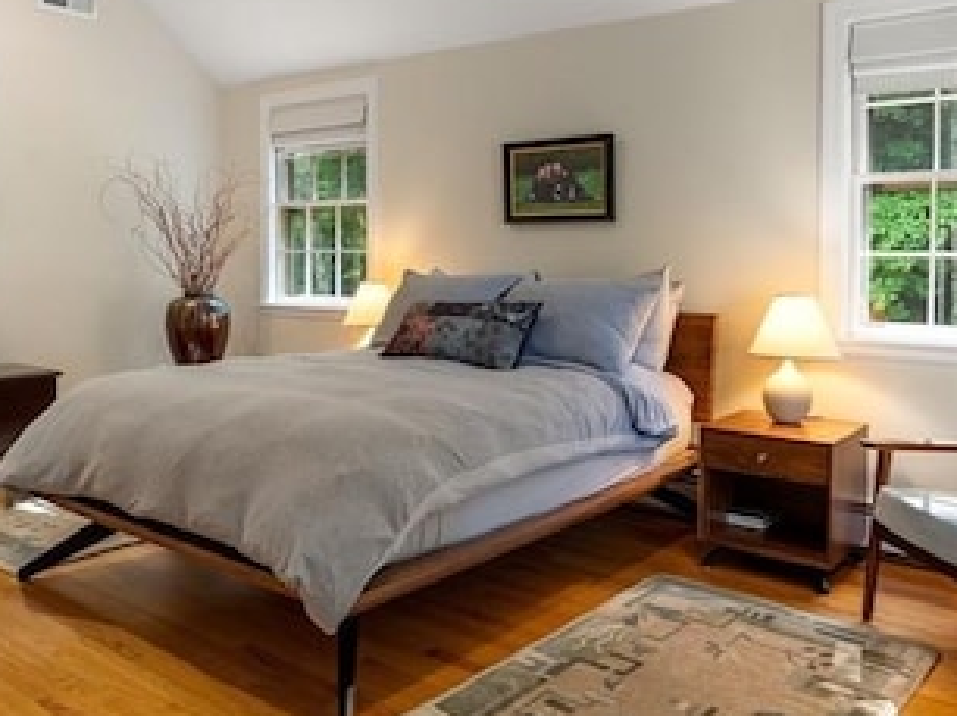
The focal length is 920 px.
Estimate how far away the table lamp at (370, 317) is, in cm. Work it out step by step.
Edge pixels: (379, 280), (350, 348)
True span ≈ 41.6 cm
Apparent span = √((379 - 350)² + (348 - 280)²) = 74 px
Distance from the camera = focal length · true span / apparent span = 920 · 41.6 / 74 = 517.2 cm
